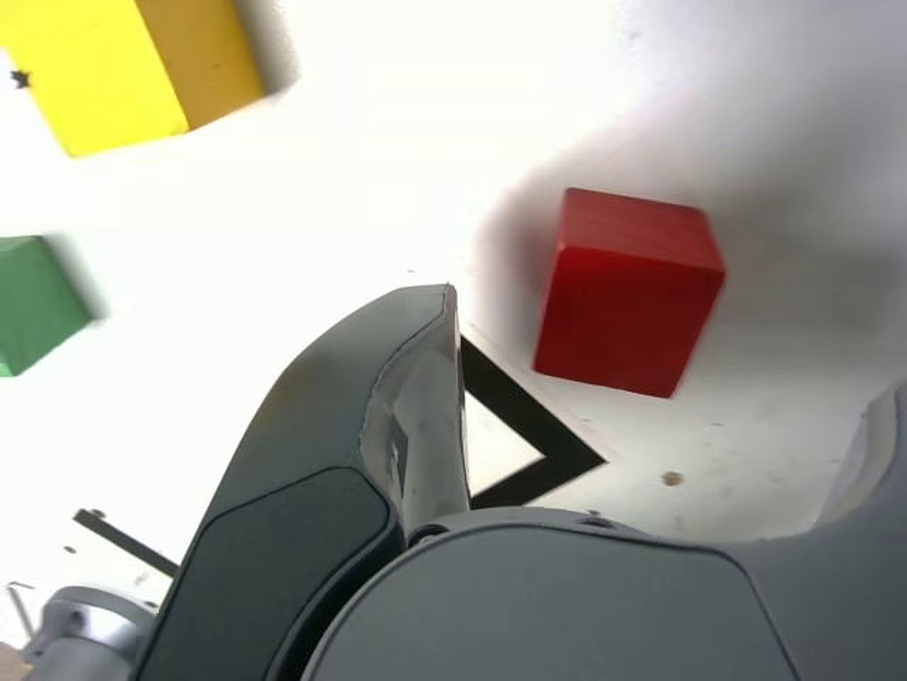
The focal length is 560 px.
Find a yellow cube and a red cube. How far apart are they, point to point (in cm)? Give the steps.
Yellow cube: at (135, 64), depth ≈ 12.6 cm
Red cube: at (631, 291), depth ≈ 13.5 cm
Offset across the image ≈ 12.8 cm
Depth offset = 13.5 - 12.6 = 0.9 cm
Straight-line distance = sqrt(offset across the image^2 + depth offset^2) = sqrt(12.8^2 + 0.9^2) = 12.8 cm
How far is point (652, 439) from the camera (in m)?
0.212
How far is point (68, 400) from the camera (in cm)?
27.1
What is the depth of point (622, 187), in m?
0.160
